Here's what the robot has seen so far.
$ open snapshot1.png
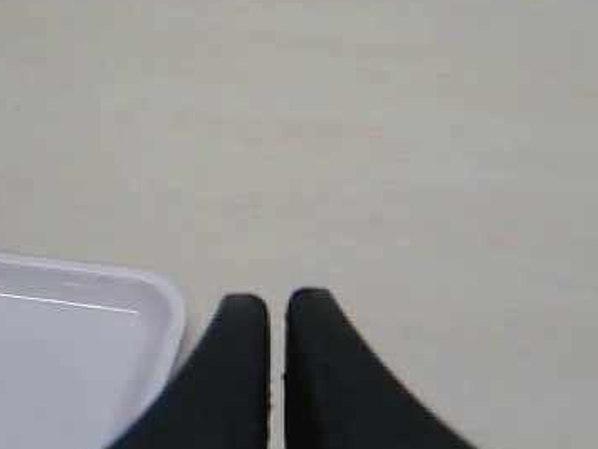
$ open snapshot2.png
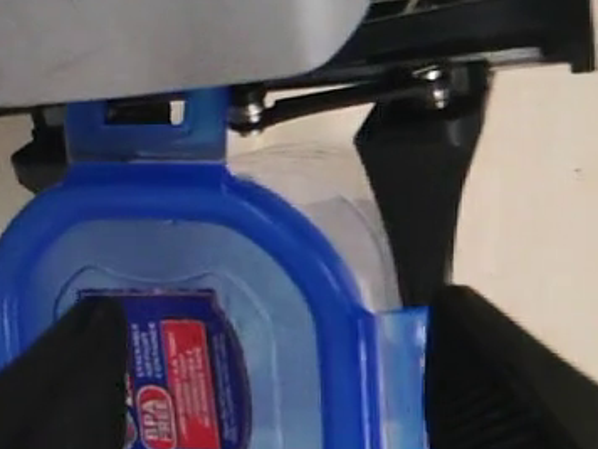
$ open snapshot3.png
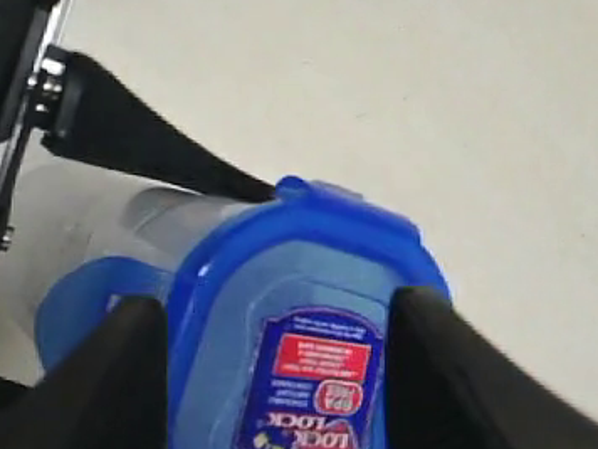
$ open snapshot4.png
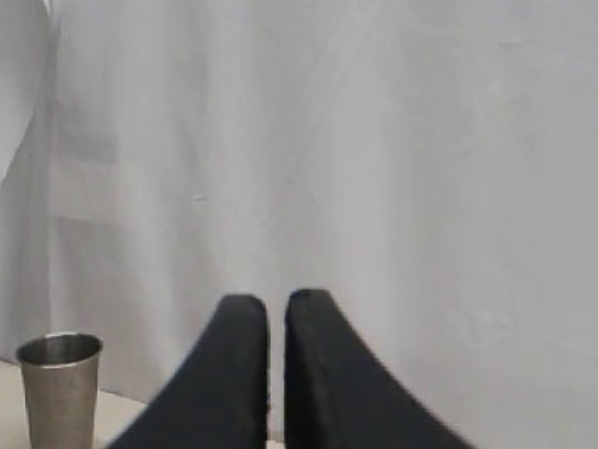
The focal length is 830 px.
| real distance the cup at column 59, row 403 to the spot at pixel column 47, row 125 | 36.7 cm |
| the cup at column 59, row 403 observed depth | 86.3 cm |
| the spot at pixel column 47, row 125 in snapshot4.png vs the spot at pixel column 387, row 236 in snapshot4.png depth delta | 18.8 cm |
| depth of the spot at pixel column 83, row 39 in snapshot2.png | 12.6 cm |
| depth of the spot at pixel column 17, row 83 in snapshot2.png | 13.5 cm |
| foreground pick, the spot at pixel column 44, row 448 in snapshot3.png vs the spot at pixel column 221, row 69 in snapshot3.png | the spot at pixel column 44, row 448 in snapshot3.png |
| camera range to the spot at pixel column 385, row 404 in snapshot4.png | 8.6 cm |
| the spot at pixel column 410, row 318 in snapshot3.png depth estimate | 10.7 cm |
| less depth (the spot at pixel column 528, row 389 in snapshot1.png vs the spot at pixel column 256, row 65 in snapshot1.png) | the spot at pixel column 528, row 389 in snapshot1.png |
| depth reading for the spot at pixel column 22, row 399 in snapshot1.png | 34.5 cm |
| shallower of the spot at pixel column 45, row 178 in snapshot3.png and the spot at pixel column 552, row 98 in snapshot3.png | the spot at pixel column 45, row 178 in snapshot3.png |
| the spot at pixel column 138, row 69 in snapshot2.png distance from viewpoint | 13.0 cm |
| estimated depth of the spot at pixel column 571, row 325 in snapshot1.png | 38.7 cm |
